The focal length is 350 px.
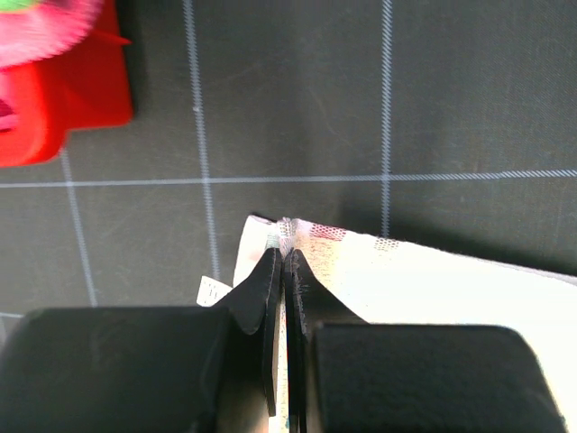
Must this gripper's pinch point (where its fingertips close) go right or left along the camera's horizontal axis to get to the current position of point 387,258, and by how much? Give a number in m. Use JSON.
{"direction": "right", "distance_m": 0.053}

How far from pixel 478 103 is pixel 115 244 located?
23.4cm

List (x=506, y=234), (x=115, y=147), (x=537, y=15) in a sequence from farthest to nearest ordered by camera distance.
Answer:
(x=115, y=147) > (x=506, y=234) > (x=537, y=15)

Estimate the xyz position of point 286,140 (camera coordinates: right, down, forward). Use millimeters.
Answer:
(-2, -41, 193)

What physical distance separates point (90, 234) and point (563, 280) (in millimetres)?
285

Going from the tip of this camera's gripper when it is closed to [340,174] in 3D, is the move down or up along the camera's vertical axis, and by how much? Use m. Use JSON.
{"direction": "up", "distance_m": 0.040}

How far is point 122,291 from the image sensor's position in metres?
0.251

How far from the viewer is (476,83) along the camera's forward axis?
163mm

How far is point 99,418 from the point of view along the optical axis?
28 millimetres

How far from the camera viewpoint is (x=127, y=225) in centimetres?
23.5

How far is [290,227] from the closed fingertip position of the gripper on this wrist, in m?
0.049

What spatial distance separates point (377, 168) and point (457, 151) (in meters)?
0.039

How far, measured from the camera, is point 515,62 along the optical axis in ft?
0.516

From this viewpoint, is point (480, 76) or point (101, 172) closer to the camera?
point (480, 76)

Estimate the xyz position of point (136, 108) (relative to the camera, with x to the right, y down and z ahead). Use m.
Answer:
(-0.092, -0.065, 0.212)

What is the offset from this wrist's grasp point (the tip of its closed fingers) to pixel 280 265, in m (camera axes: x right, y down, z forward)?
(0.000, -0.001, -0.028)

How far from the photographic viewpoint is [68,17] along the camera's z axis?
0.123 metres

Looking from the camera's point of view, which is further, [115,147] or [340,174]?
[115,147]

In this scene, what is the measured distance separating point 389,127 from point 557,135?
2.95 inches

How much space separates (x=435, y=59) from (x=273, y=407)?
0.163 meters

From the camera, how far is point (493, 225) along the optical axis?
17.7 cm

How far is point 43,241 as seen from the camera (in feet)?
0.849

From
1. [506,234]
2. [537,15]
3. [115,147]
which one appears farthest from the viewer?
[115,147]

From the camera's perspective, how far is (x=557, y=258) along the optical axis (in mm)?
173

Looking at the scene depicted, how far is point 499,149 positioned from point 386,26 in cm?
8.0

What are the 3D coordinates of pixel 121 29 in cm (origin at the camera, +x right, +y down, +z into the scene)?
(-9.7, -10.7, 20.1)

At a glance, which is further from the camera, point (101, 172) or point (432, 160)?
point (101, 172)
